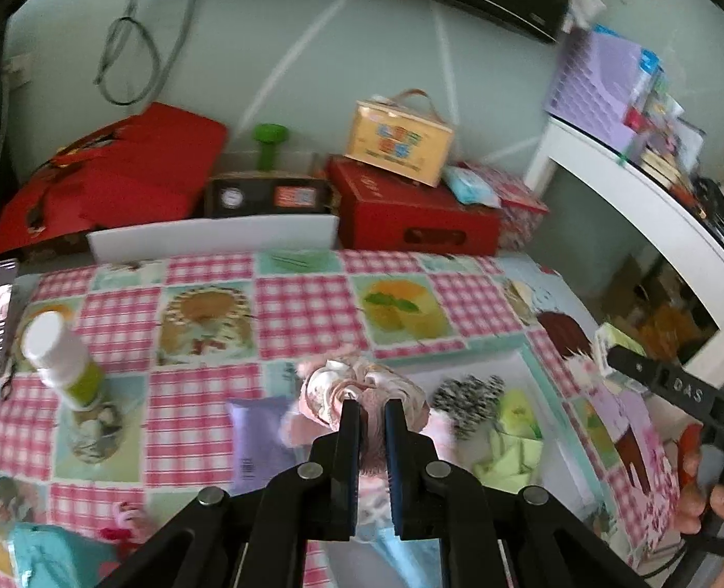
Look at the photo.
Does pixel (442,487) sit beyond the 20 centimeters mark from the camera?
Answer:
No
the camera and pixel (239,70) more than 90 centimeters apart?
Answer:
No
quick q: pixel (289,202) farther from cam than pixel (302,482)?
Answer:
Yes
